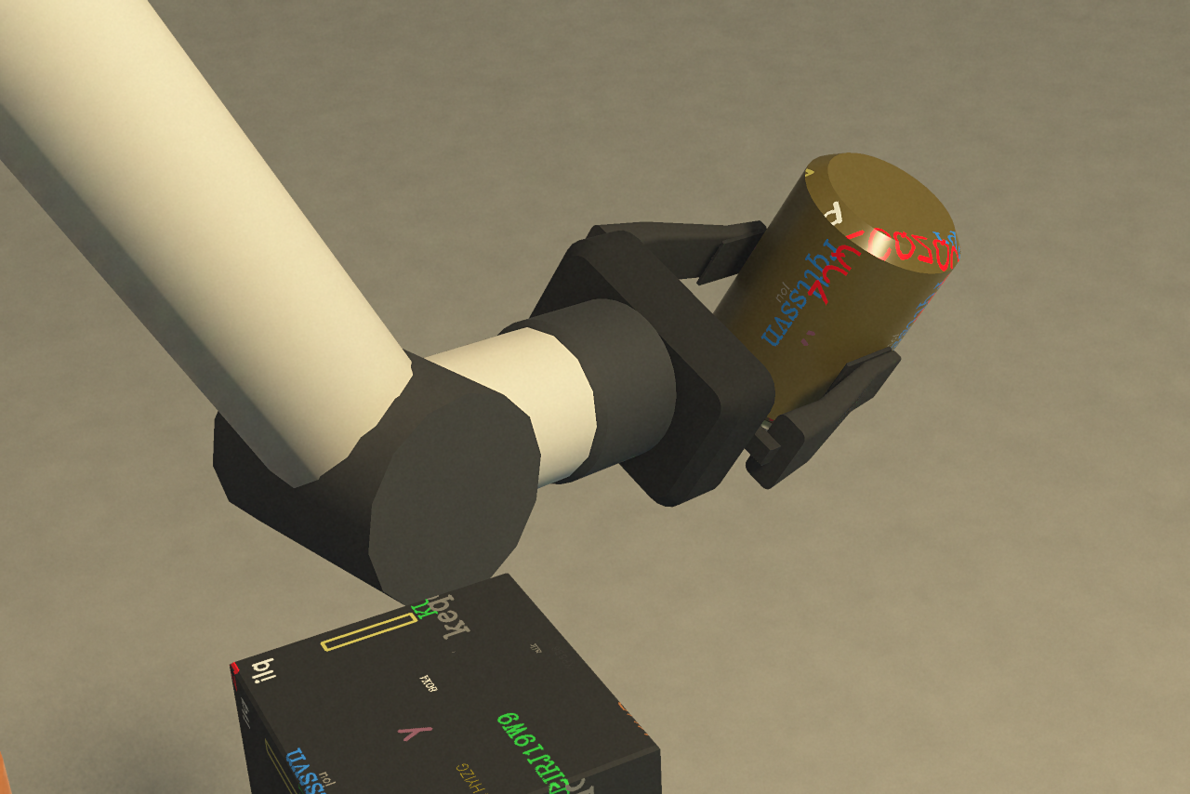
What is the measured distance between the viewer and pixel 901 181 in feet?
2.283

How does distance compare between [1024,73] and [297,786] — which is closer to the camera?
[297,786]

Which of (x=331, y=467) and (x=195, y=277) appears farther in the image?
(x=331, y=467)

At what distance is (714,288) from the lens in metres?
2.423

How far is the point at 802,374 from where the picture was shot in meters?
0.693

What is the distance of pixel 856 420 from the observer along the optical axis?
2.114m

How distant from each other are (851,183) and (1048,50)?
262.2cm

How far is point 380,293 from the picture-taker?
245.2cm

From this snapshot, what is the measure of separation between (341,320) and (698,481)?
0.171 meters

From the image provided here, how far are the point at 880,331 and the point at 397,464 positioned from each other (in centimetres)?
24.6

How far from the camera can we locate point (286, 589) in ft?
6.138

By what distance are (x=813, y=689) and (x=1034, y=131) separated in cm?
141.0

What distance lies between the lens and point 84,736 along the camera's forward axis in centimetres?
168.3

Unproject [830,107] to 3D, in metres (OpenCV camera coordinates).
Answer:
(0.375, -0.461, 2.971)

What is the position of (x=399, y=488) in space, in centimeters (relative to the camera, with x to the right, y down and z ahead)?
(-5.2, 2.5, 50.1)

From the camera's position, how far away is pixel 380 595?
1.856 meters

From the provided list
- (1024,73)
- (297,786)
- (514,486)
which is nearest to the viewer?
(297,786)
